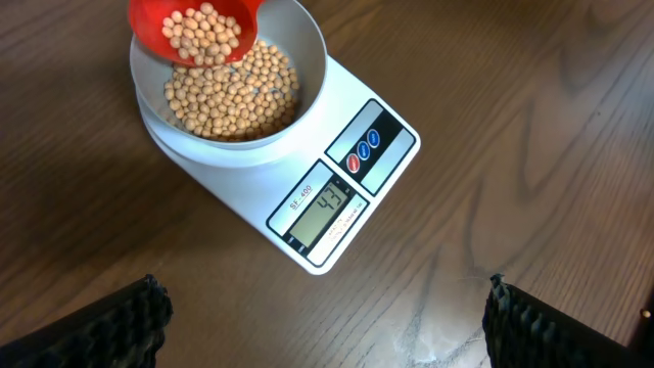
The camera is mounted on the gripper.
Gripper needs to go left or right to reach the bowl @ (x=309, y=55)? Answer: left
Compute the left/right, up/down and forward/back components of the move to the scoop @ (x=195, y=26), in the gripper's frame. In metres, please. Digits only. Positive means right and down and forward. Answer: (-0.081, -0.070, 0.150)
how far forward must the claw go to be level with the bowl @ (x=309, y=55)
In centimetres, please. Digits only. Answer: 18.6
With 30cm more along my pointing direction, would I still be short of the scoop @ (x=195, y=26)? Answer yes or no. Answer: no
